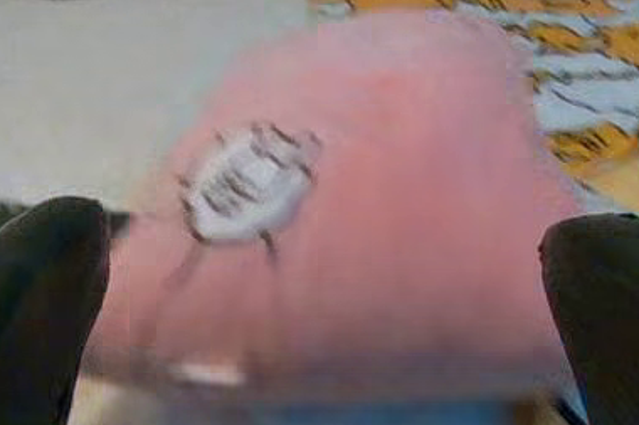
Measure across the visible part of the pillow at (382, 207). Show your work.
True size ≈ 19.8 cm
Edges: (143, 207), (577, 207)
Size in pixels = 577 - 143 = 434 px
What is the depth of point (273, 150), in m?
0.330
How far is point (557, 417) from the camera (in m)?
0.322
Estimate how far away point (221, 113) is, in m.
0.384
